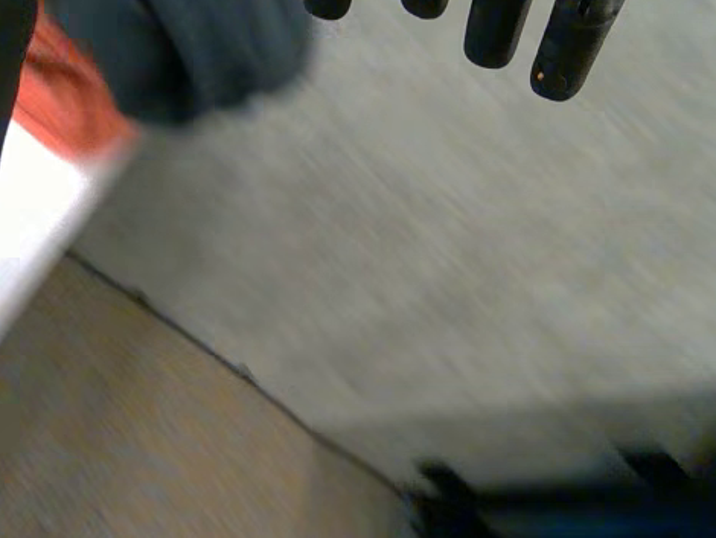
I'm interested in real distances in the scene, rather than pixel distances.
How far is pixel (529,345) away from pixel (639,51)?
roughly 53.8 centimeters
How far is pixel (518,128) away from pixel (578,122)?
roughly 6.9 centimeters
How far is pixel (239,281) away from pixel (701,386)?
roughly 80.8 centimeters
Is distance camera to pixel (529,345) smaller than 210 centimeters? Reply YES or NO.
YES
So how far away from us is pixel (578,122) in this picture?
roughly 74.1 centimeters
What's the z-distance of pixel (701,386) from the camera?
roughly 107.8 centimeters
